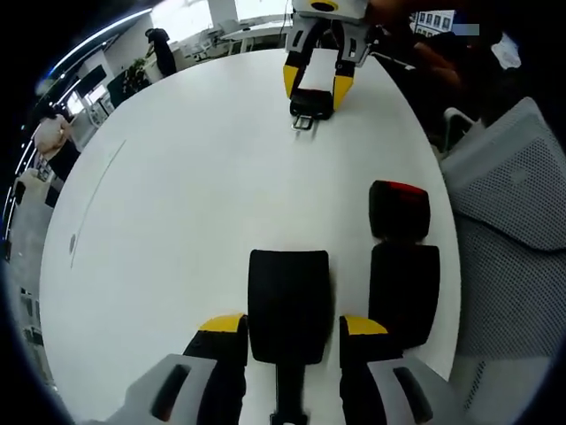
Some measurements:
Query: How far off is point <357, 216> from point <338, 224>, in centimetres?
Result: 1.9
Query: Which is the closer of the two, point <357, 216> or point <220, 81>?
Result: point <357, 216>
Query: how far between point <237, 288> and point <181, 365>
Report lengths in centimetres.
Result: 8.9
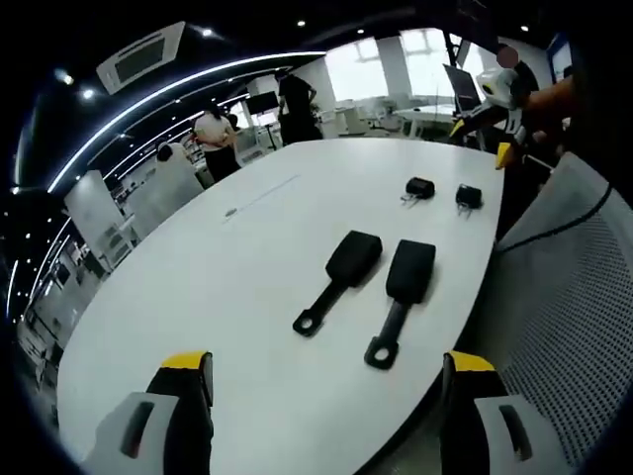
Query: How far off is point <226, 314> from point <497, 288>, in centimetres?
Result: 37.8
Query: Which is the closer of the two, point <434, 87> or point <362, 389>?
Result: point <362, 389>
Query: how far between point <362, 389> and point <183, 116>
Report lengths in centimetres.
Result: 598.7
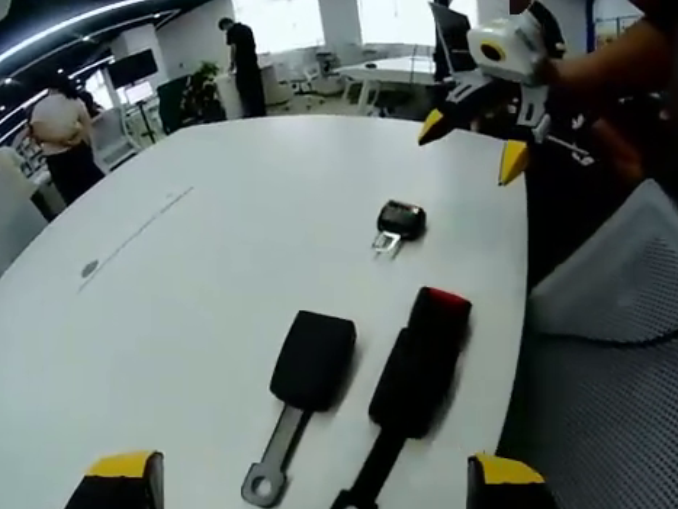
Query: How far off is point <141, 476> from point <357, 261>, in centimetres?
Result: 28.7
Query: Which is the closer of the two, point <141, 476> or point <357, 261>?
Result: point <141, 476>
Query: how far between point <356, 411> and point <93, 225>
Report lengths in centimetres.
Result: 64.4
